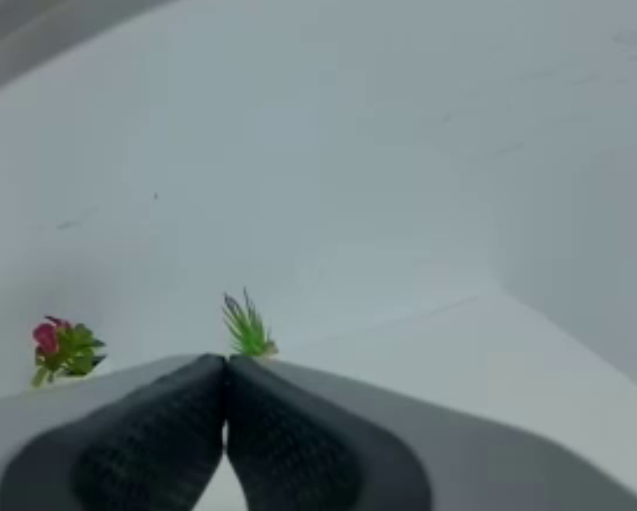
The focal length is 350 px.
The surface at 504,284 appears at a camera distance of 0.549m.
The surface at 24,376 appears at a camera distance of 0.577m.
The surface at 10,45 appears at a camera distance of 0.405m.
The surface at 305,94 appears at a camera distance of 0.464m.
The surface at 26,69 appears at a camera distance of 0.421m.
